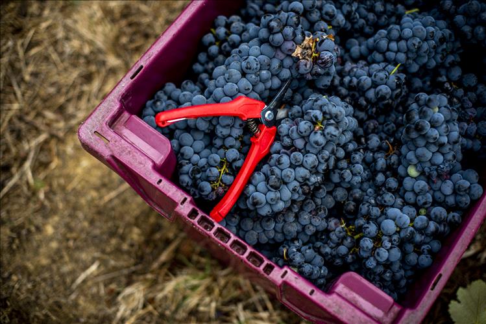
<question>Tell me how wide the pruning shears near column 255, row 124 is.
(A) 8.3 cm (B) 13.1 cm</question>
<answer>B</answer>
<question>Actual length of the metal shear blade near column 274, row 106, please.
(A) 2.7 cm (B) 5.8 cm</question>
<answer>B</answer>
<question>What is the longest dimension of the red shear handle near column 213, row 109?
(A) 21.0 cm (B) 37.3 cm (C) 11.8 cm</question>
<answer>C</answer>
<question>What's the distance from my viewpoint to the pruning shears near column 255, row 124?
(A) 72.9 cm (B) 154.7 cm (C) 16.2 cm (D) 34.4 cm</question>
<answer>A</answer>
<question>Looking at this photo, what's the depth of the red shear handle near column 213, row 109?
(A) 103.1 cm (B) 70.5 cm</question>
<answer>B</answer>
